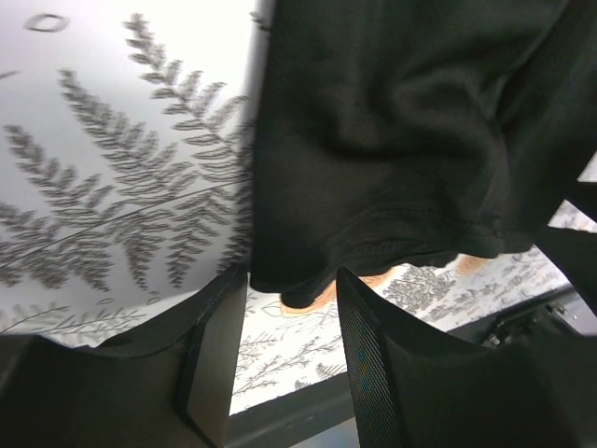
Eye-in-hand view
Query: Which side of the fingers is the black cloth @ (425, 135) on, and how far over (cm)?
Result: 4.9 to the right
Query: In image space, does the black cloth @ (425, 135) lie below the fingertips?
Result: no
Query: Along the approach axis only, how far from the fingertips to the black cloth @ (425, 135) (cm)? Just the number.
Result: 2.7
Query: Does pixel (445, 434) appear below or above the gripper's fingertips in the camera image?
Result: below
